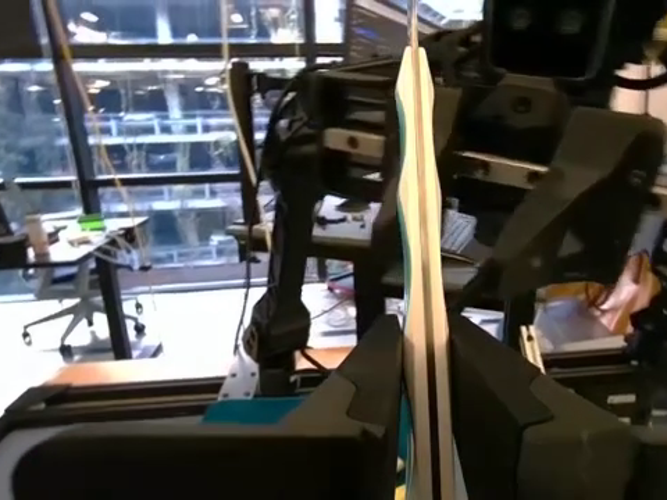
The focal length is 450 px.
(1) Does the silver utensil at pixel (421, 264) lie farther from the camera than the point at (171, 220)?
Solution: no
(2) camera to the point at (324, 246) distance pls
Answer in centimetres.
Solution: ~101.0 centimetres
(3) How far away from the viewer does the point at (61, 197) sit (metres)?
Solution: ~3.229 metres
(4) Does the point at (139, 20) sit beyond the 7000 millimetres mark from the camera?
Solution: no
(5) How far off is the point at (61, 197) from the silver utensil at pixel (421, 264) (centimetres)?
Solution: ~365.9 centimetres
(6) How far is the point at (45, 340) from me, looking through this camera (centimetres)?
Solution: ~277.5 centimetres
